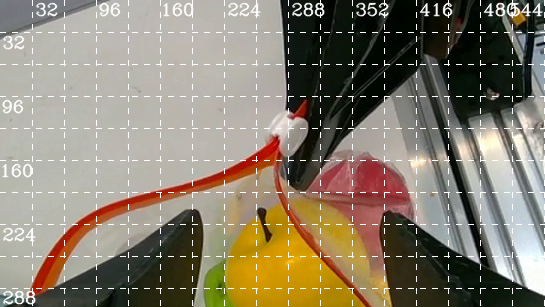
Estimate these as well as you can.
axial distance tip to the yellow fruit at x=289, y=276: 1 inch
